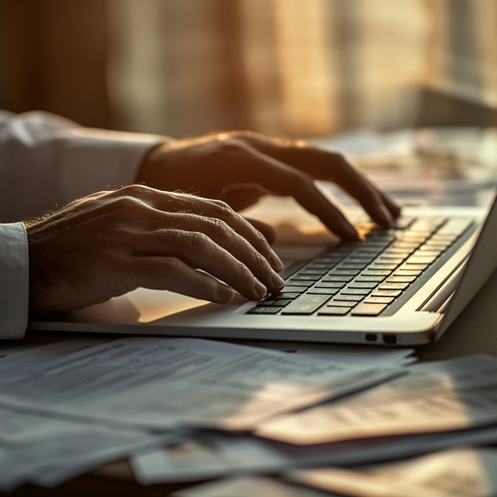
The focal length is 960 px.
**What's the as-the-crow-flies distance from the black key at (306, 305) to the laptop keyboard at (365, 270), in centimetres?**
8.6

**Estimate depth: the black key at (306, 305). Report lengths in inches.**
21.1

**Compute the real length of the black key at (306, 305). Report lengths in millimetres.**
29

